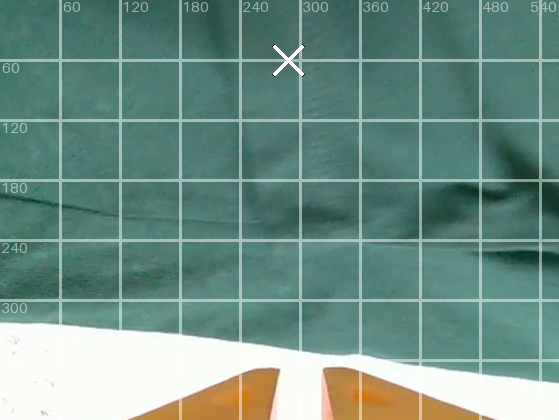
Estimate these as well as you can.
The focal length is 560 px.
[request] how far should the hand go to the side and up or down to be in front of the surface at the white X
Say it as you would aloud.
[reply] Left zero centimetres, then up four centimetres.
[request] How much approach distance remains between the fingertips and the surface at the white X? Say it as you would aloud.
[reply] Eight centimetres.
